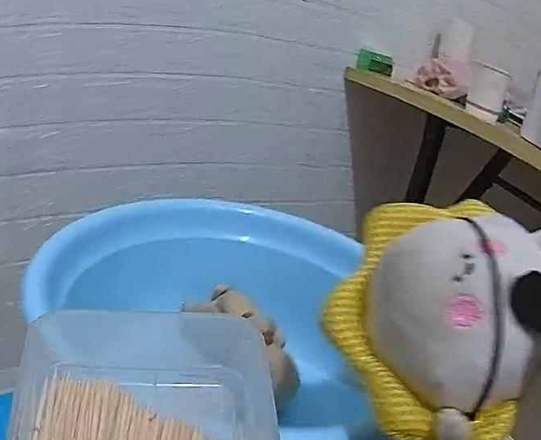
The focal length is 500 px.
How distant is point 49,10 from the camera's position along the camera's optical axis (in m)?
0.604

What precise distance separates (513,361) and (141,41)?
679 millimetres

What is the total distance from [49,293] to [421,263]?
0.636ft

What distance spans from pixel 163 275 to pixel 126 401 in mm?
273

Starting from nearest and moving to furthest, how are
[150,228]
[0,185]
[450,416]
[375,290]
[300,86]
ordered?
[450,416] → [375,290] → [150,228] → [0,185] → [300,86]

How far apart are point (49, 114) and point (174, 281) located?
16.88 inches

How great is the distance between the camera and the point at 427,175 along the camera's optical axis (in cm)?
96.7

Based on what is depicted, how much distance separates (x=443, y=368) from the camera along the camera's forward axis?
0.158 meters

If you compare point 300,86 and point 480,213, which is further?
point 300,86

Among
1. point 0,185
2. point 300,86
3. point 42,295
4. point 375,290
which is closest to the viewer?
point 375,290

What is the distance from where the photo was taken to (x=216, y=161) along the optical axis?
849 mm

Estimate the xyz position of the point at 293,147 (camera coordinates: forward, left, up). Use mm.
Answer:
(922, -45, 135)

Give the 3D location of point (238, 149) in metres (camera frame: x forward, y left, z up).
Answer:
(0.865, 0.051, 0.122)

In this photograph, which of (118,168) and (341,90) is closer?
(118,168)

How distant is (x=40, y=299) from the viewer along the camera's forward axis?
23.1 centimetres

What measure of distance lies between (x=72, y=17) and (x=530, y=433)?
148.3 centimetres

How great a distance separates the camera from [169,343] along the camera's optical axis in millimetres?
116

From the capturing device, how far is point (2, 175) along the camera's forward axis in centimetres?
65.8

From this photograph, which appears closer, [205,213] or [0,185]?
[205,213]

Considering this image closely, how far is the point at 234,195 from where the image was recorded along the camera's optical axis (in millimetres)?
898

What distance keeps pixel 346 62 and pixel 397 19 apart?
6.18 inches

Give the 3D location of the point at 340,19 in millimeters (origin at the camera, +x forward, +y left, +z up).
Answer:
(857, -143, 367)

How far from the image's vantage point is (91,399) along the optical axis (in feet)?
0.313
